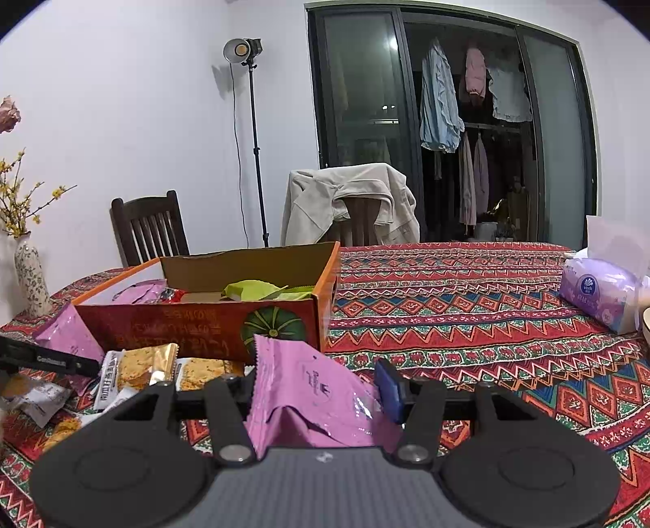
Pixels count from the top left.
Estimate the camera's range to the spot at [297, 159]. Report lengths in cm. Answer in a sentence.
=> From where the picture was taken, the spot at [297, 159] is about 182.8 centimeters away.
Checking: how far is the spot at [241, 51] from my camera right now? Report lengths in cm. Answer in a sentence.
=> The spot at [241, 51] appears at a camera distance of 138.0 centimeters.
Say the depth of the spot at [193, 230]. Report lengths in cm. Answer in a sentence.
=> From where the picture was taken, the spot at [193, 230] is about 137.9 centimeters away.
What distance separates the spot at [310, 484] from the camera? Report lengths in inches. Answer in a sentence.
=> From the viewpoint of this photo, the spot at [310, 484] is 1.9 inches away.
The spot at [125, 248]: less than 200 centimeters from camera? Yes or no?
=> Yes
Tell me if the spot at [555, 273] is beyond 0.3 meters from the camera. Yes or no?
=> Yes
